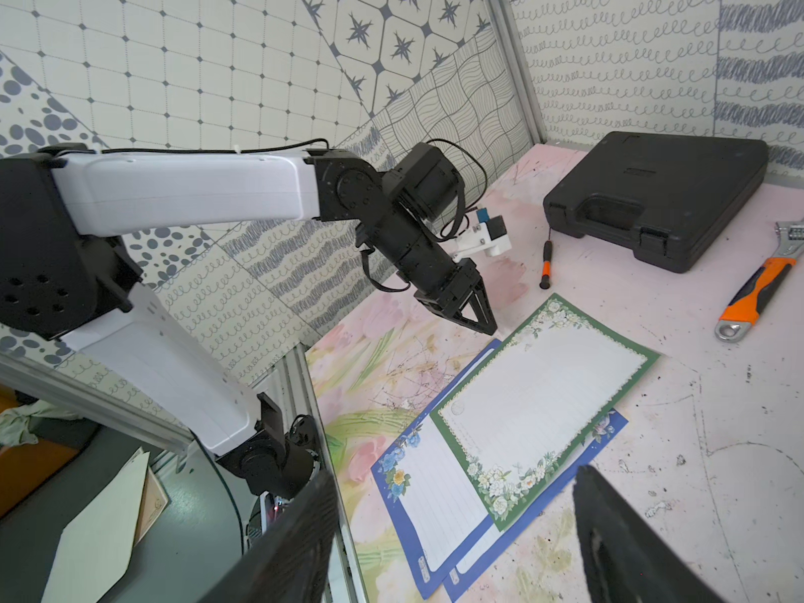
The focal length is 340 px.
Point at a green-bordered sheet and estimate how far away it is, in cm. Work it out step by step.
Location: (523, 409)
Edges: (465, 474), (606, 327)
Apparent size = √((606 - 465)² + (474 - 327)²) = 204 px
Physical size ≈ 24.5 cm
Depth = focal length · physical size / apparent size = 340 · 24.5 / 204 = 40.8 cm
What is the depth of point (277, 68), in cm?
54.4
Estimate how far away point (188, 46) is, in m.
0.485
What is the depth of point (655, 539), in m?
0.068
